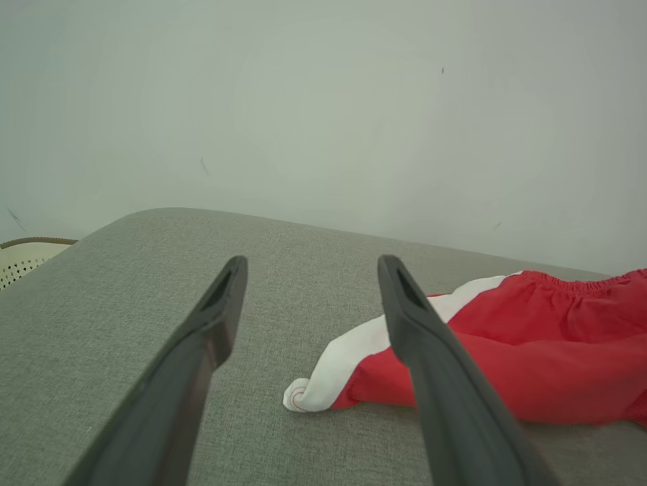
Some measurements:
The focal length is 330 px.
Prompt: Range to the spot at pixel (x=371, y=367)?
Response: 7.5 inches.

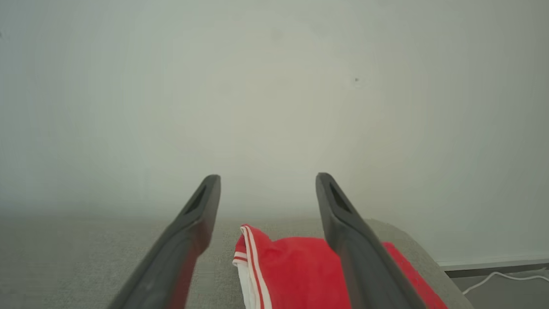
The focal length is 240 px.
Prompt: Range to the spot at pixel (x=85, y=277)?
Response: 8.4 inches.

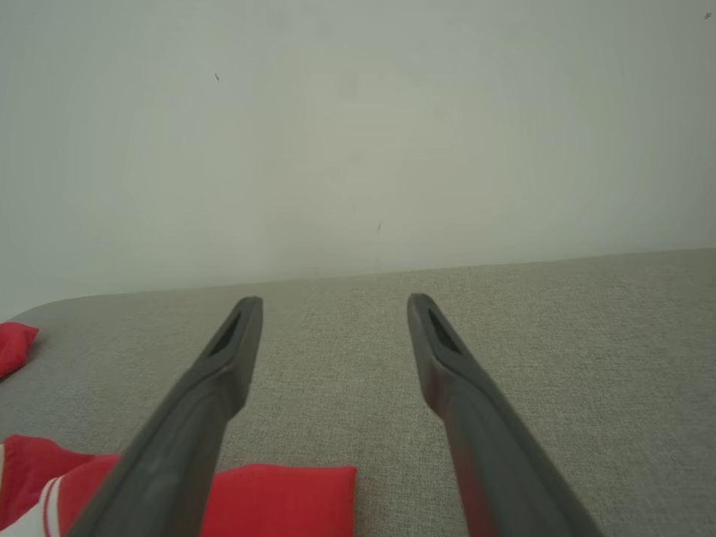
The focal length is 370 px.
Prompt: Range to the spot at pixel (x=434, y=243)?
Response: 21.0 inches.

